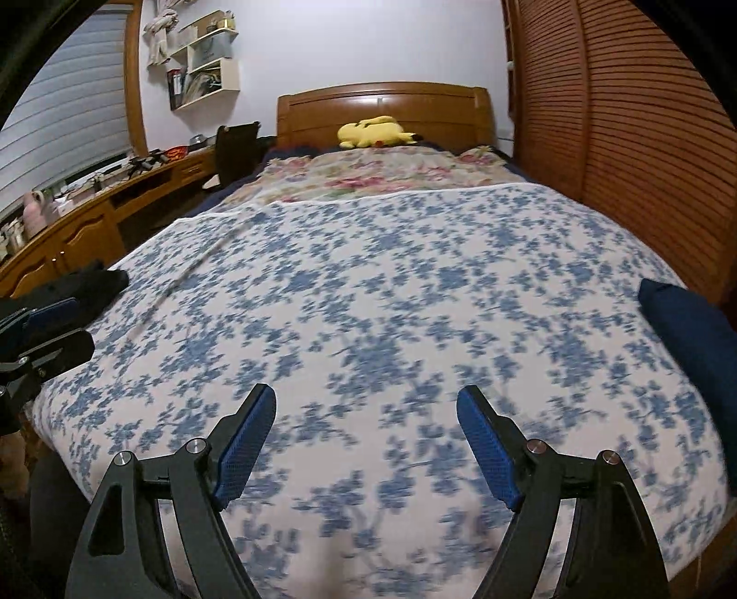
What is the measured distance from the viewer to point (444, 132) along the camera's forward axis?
5.456 feet

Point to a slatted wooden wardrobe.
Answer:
(621,138)

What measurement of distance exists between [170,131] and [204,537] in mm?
2878

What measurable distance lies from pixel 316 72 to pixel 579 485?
7.644ft

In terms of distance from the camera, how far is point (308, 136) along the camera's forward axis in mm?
1767

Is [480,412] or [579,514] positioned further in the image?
[480,412]

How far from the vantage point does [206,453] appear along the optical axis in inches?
2.61

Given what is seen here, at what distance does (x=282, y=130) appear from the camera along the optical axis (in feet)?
5.756

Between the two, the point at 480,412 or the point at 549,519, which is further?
the point at 480,412

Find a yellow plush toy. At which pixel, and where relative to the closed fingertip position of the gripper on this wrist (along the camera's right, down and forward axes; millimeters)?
(373,131), offset (36, -1108, 1327)

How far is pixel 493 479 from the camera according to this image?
0.072 m

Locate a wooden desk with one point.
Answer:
[87, 221]

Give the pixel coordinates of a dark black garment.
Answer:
(78,287)

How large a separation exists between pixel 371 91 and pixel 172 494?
2165 mm

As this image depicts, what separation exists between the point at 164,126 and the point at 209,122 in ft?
1.424

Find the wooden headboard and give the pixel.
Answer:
(382, 104)

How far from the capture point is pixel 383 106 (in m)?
1.607

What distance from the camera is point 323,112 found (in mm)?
1666

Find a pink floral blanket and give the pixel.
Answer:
(378, 177)

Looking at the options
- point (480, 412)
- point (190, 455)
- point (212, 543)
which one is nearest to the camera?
point (212, 543)

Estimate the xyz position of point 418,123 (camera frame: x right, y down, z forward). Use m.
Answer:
(0.349, -1.306, 1.653)

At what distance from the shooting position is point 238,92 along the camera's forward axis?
162.0cm

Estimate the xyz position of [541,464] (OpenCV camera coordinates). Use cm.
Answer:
(4.6, 3.9, 6.0)
